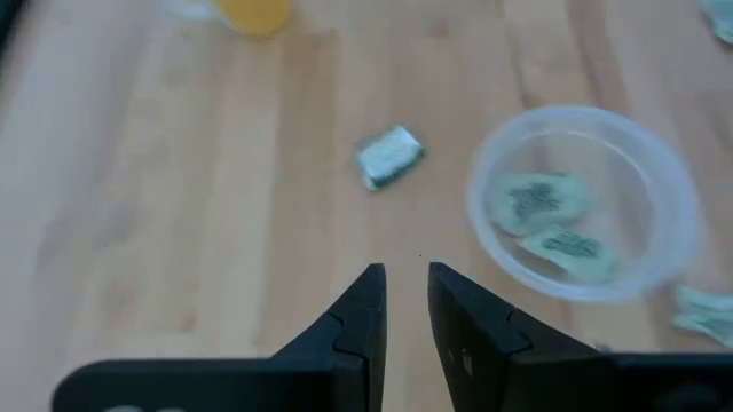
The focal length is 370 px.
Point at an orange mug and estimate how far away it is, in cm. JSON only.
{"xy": [255, 17], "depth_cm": 30.7}
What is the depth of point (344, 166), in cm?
27.1
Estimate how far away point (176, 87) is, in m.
0.324
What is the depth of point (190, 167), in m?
0.292
